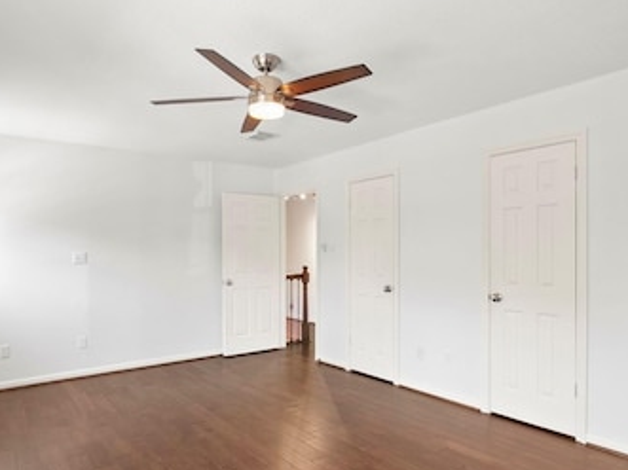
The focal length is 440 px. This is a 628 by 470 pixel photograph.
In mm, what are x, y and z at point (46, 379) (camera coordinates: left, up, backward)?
(2728, -1477, -4359)

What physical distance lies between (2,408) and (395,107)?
4.16 m

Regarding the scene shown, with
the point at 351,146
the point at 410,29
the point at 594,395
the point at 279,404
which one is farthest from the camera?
the point at 351,146

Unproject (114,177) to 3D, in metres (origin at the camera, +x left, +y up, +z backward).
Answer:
(2.23, 0.64, -4.86)

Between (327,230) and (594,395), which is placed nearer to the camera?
(594,395)

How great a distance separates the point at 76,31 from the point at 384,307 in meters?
3.50

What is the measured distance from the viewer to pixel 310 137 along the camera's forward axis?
14.8 ft

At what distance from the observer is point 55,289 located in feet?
14.6

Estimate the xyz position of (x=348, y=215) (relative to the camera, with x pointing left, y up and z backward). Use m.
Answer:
(-0.37, 0.22, -5.00)

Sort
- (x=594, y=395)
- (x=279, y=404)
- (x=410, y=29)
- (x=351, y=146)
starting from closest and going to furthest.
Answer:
(x=410, y=29) → (x=594, y=395) → (x=279, y=404) → (x=351, y=146)

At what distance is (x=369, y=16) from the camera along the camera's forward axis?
2.23 m

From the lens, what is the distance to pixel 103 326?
15.5ft

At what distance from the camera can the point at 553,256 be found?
3.29 metres

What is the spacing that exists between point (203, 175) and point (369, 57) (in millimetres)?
3322

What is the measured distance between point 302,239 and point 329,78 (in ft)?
21.8

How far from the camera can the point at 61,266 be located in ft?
14.8

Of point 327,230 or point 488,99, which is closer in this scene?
point 488,99

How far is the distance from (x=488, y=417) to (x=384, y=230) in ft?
6.40

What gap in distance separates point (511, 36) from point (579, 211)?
4.45 ft

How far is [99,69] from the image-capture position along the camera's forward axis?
9.15 feet

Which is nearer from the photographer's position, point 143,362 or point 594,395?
point 594,395

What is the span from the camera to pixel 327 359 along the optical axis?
17.1 ft

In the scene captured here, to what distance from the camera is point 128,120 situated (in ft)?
12.6
